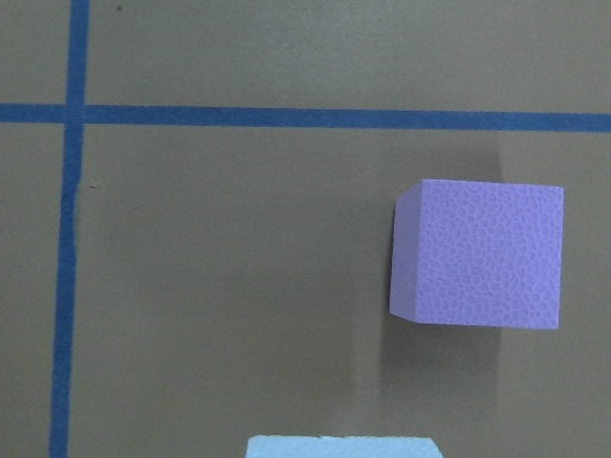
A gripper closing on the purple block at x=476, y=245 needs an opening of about 7.5 cm.
